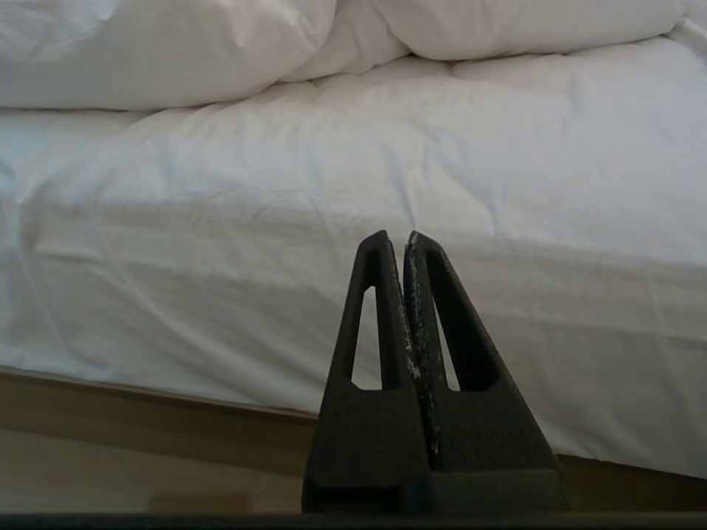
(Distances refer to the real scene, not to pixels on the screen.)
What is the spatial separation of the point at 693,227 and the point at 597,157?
0.321 feet

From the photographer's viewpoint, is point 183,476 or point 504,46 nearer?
point 504,46

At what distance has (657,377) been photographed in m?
0.374

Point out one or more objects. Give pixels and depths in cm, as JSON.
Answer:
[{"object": "duvet", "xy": [115, 51], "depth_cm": 42.1}]

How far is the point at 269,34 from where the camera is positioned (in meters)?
0.465

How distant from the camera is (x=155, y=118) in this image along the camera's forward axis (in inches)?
18.82

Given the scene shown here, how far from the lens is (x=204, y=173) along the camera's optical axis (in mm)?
416

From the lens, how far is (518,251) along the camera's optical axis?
35.9 centimetres

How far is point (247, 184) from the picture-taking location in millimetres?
405

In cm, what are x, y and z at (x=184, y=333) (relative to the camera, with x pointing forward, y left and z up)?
(46.7, 16.4, -6.6)

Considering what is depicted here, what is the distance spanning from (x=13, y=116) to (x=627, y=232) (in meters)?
0.571

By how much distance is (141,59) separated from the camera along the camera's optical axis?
1.418ft

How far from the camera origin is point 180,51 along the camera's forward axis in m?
0.439

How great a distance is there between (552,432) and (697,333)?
14.7cm

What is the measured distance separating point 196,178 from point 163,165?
0.037 meters

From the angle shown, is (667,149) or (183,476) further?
(183,476)

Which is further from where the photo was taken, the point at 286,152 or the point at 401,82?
the point at 401,82

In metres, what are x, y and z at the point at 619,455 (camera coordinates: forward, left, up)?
(0.425, -0.243, -0.174)
